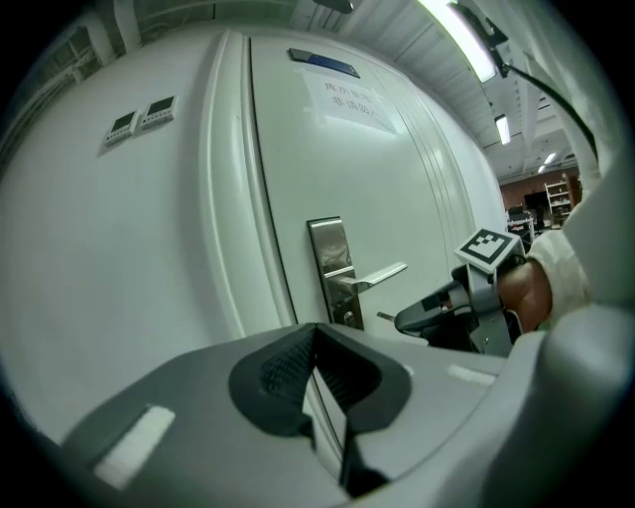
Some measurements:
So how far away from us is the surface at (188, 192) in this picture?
0.193 meters
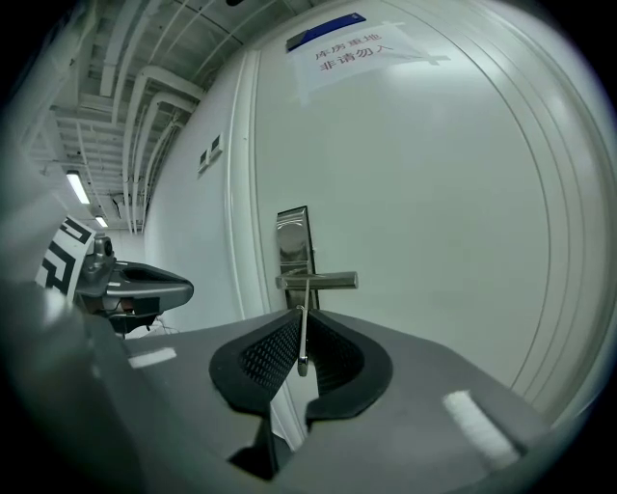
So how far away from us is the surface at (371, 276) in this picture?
0.206 meters
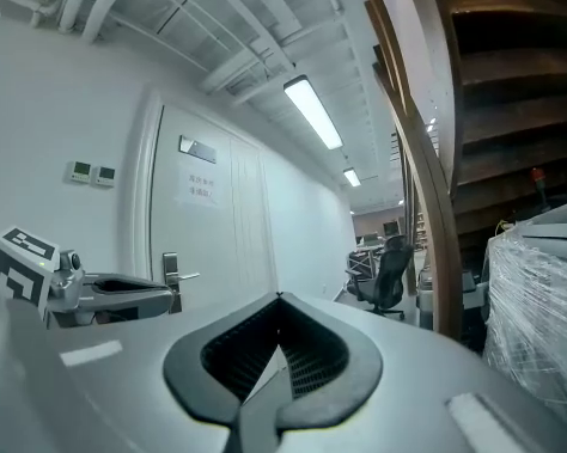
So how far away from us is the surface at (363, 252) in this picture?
3.587 meters
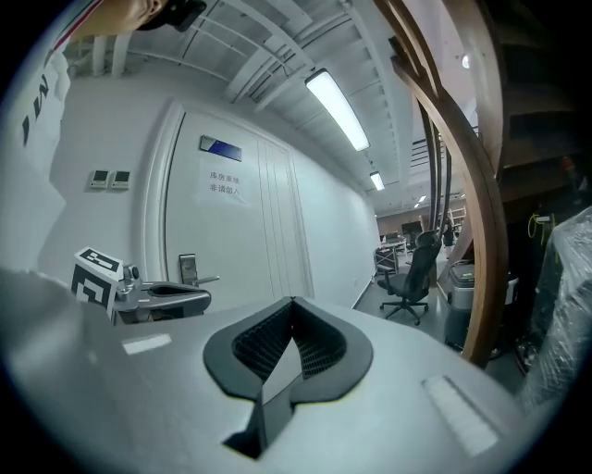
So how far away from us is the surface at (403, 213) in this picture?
3.466 meters
